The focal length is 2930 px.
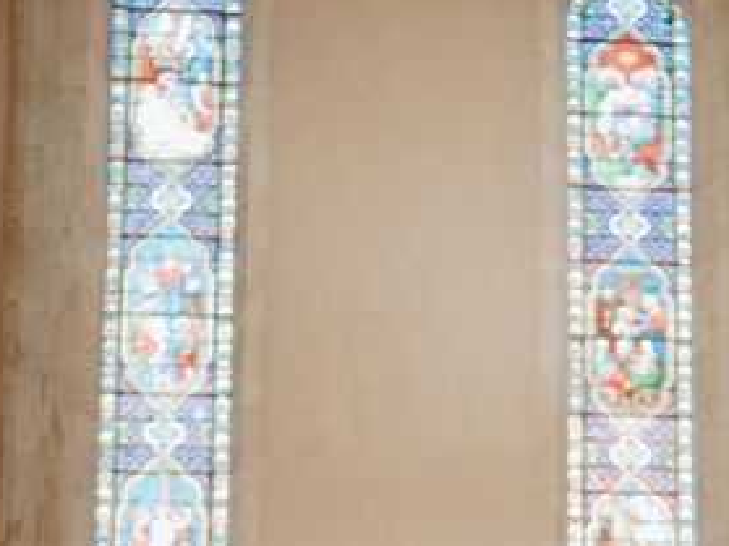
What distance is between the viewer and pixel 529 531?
1552cm

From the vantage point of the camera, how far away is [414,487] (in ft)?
51.1

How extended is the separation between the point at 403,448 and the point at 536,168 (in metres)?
1.74

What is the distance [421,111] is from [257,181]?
0.99 metres

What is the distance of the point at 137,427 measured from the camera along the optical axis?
15.7 meters

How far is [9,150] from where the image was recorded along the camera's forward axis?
51.6 feet

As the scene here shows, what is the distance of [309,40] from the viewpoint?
16235 mm

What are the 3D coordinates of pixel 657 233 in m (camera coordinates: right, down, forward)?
(1.63, -0.22, 16.26)

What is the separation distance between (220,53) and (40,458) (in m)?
2.57

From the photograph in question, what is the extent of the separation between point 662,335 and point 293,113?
2359mm

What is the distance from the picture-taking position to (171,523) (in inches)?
613

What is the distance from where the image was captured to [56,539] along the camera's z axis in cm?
1532

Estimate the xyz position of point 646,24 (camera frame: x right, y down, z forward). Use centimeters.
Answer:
(161, -142, 1668)

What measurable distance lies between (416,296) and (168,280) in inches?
53.0

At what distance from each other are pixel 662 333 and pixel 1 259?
142 inches

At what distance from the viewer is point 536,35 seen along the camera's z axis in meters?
16.3

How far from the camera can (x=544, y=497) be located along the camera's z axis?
15.6 metres

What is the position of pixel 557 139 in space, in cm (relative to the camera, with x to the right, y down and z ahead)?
(107, -74, 1618)
